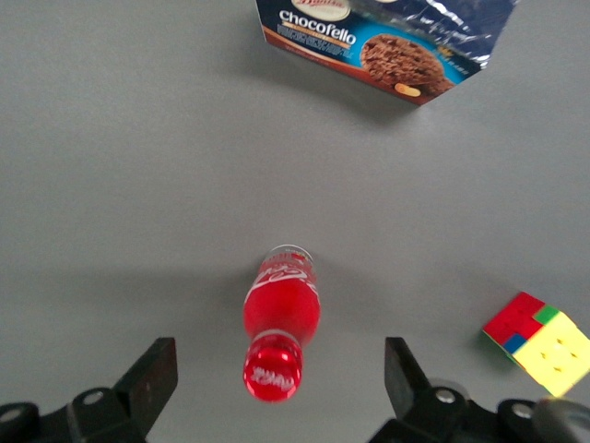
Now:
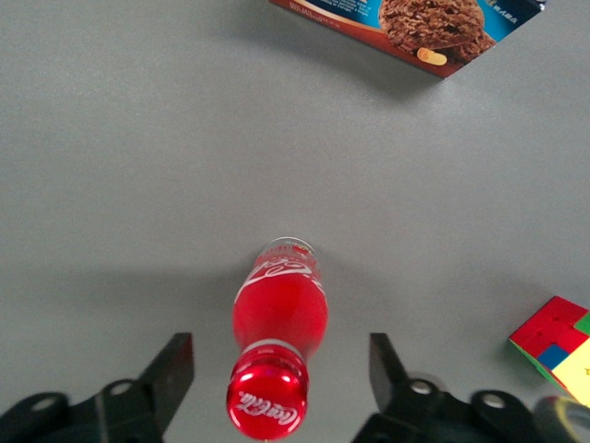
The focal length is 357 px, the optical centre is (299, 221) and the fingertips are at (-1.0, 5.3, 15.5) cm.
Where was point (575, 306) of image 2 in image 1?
[536, 300]
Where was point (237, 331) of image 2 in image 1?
[247, 324]
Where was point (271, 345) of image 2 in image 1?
[275, 334]
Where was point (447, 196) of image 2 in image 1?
[425, 206]
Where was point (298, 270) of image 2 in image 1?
[295, 276]
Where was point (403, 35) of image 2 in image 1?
[382, 74]
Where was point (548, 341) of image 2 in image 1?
[512, 330]
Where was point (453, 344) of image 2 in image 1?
[433, 335]
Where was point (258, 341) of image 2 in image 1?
[265, 331]
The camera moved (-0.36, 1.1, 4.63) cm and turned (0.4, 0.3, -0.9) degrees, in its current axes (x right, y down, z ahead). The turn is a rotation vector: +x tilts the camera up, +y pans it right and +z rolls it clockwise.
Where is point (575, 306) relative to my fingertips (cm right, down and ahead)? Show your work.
In image 1: (536, 300)
Lens distortion: small
Without the rotation = (536, 300) rotated by (-0.4, -0.3, 0.9) degrees = (532, 306)
Disparity in x = 532 - 575 = -43 px
Pixels from centre = 532 - 299 = 233 px
Depth = (focal length × move right - pixels from centre × move ahead) / disparity = (357 × (-0.36) - 233 × 4.63) / (-43) = (-128.52 - 1078.79) / (-43) = -1207.31 / (-43) = 28.1 cm
Right of the camera ≈ 22.1 cm
Down from the camera ≈ 6.8 cm
Offset = (right, down, depth) - fingertips = (22.1, 6.8, 28.1) - (-1.0, 5.3, 15.5) = (23.1, 1.5, 12.6) cm
Between the fingers? no
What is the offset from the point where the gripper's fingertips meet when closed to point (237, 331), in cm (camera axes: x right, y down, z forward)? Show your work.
In image 1: (247, 324)
Lens distortion: small
Without the rotation = (247, 324) rotated by (-0.4, -0.3, 0.9) degrees = (243, 326)
Disparity in x = 243 - 237 = 6 px, too small to triangulate
Estimated depth ≈ 17.7 cm
Right of the camera = (x - centre x) × depth / focal length = (237 - 299) × 17.7 / 357 = -3.1 cm
Down from the camera = (y - centre y) × depth / focal length = (331 - 221) × 17.7 / 357 = 5.5 cm
Offset = (right, down, depth) - fingertips = (-3.1, 5.5, 17.7) - (-1.0, 5.3, 15.5) = (-2.1, 0.2, 2.2) cm
Between the fingers? no
